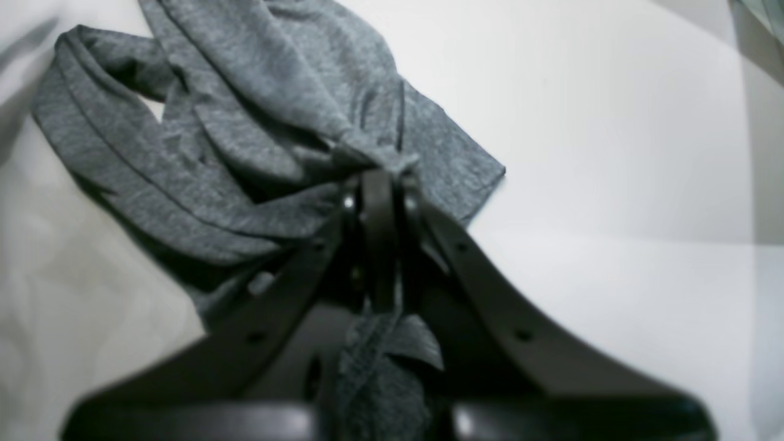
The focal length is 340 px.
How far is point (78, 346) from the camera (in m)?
0.172
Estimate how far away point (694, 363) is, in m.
0.219
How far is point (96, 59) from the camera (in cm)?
20.1
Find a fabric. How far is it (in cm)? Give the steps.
Position in the image: (252, 52)
Edge pixels: (139, 242), (372, 30)
Apparent size = sqrt((372 - 139)^2 + (242 - 30)^2) = 315 px
Actual size: about 20.2 cm
Distance = focal length * actual size / apparent size = 340 * 20.2 / 315 = 21.8 cm
